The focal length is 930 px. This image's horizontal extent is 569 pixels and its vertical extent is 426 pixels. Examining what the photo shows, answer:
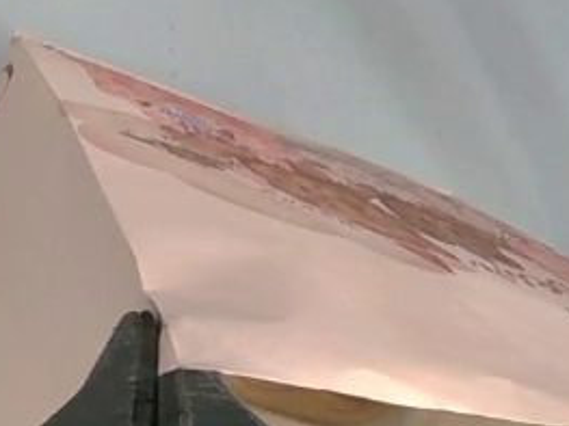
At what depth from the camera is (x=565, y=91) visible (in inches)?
26.65

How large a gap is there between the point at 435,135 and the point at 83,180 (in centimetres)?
42.4

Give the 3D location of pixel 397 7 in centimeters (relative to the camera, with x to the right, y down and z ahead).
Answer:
(7.0, -13.2, 61.4)

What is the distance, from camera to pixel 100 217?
0.538 feet

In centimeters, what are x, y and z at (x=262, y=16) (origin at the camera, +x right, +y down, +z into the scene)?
(-1.5, -11.4, 54.3)

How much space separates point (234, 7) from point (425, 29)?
0.485ft

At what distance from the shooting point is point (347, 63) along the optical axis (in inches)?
22.21

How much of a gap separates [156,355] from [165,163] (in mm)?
84

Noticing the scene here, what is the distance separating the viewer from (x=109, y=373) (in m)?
0.11

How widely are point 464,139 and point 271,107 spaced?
141 millimetres

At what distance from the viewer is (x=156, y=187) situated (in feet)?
0.59

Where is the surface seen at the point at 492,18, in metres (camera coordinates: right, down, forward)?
(0.140, -0.135, 0.667)

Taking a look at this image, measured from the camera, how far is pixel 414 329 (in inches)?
6.17

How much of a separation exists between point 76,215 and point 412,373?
73 mm

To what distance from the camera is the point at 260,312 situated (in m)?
0.14

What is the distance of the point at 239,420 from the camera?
0.10 m

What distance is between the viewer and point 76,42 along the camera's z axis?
1.515ft
